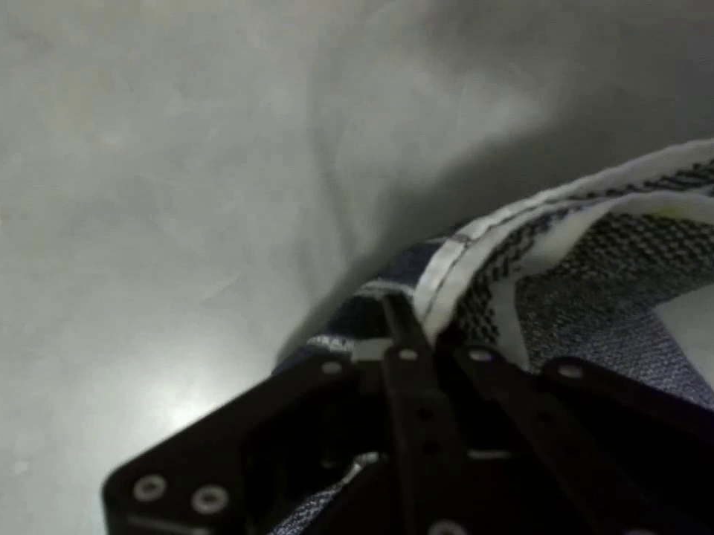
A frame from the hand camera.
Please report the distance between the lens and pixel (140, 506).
0.08m
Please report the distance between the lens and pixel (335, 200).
0.32m
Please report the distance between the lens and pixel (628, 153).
0.33m
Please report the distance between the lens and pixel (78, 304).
0.32m
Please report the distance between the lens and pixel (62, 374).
0.32m
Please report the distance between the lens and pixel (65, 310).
0.32m
